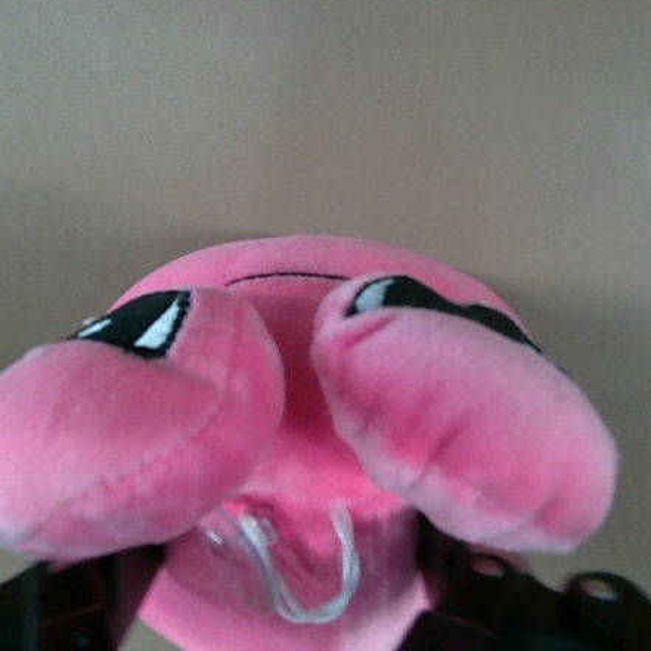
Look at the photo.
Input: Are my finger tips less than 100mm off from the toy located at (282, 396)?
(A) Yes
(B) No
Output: A
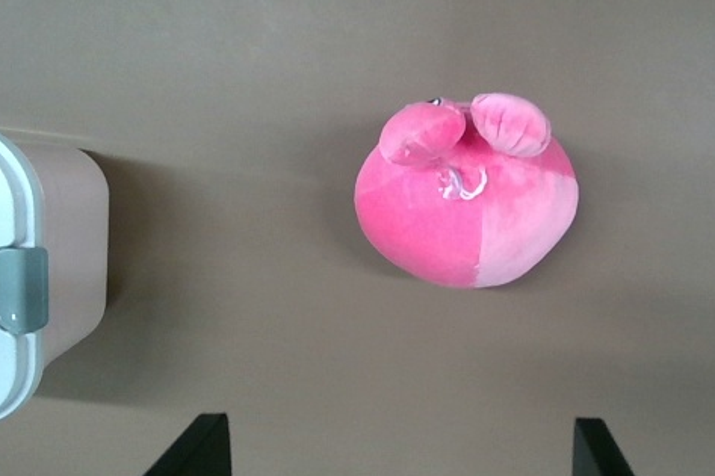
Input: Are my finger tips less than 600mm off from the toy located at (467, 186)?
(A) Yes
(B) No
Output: A
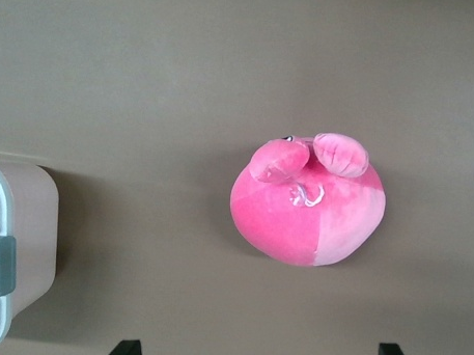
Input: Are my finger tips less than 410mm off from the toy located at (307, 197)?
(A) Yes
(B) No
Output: A
